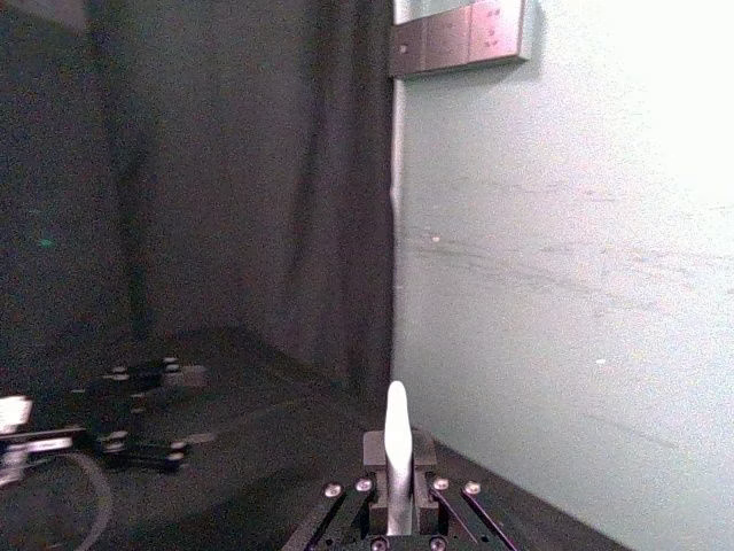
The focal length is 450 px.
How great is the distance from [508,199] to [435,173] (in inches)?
6.35

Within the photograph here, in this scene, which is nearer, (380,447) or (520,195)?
(380,447)

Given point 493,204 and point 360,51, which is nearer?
point 493,204

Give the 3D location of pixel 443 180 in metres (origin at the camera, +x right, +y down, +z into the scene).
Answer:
(0.143, -0.178, 0.840)

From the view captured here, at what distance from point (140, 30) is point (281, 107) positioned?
0.24 meters

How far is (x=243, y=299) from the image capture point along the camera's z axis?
2.934 feet

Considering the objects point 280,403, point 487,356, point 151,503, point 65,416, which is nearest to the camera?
point 65,416

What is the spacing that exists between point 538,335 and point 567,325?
5.3 cm

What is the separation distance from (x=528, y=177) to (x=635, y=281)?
0.732 feet

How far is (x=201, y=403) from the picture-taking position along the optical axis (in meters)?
0.60

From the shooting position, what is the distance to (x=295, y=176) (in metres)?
0.86

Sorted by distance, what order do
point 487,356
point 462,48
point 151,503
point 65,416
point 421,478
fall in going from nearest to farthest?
point 421,478
point 65,416
point 151,503
point 462,48
point 487,356

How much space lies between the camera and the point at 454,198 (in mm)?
826

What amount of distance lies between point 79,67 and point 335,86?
40.8 cm

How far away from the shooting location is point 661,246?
599mm

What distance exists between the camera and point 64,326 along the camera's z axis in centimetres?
73.2

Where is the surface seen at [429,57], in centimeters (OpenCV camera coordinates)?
(10.9, -37.6, 77.3)

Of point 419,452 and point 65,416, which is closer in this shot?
point 419,452

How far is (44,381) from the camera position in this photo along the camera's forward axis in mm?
664

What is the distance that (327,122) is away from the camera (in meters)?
0.85

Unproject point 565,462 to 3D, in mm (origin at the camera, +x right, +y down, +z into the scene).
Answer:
(329, 306, 739)

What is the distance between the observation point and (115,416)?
13.70 inches

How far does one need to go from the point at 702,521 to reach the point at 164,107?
100.0 cm
